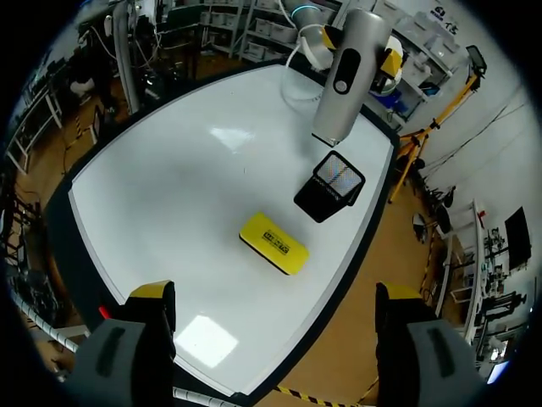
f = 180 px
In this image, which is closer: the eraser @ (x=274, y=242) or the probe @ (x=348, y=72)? In this photo, of the eraser @ (x=274, y=242) and the probe @ (x=348, y=72), the one closer to the camera is the probe.
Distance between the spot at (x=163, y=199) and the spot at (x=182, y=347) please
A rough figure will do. A string stretched from the spot at (x=163, y=199) to the spot at (x=182, y=347) would measure 25 centimeters.
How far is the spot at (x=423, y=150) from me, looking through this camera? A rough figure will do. The spot at (x=423, y=150) lies at roughly 159 centimeters from the camera.
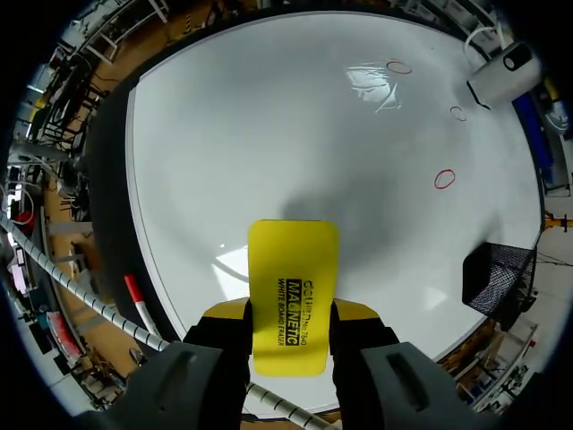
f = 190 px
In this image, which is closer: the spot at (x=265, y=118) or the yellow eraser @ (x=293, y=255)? In this photo, of the spot at (x=265, y=118) and the yellow eraser @ (x=293, y=255), the one closer to the camera is the yellow eraser @ (x=293, y=255).
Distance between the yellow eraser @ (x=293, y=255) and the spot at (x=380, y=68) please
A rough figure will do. A string stretched from the yellow eraser @ (x=293, y=255) to the spot at (x=380, y=68) would measure 24 centimeters.
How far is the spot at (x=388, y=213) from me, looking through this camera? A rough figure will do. The spot at (x=388, y=213) lies at roughly 16 centimeters from the camera.
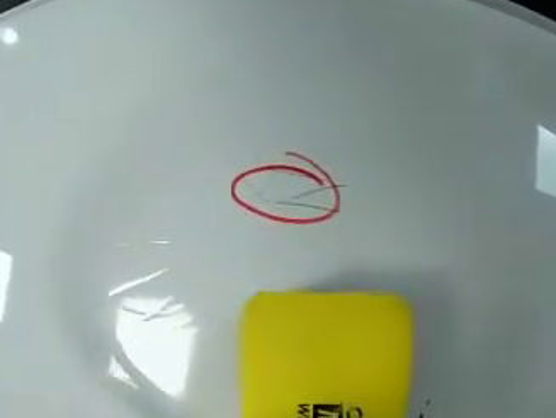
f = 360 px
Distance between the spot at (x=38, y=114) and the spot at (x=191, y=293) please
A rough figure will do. A string stretched from the spot at (x=38, y=114) to the spot at (x=191, y=293) would measure 16 centimeters.
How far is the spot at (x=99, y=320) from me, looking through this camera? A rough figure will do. The spot at (x=99, y=320) lies at roughly 15 centimeters from the camera.
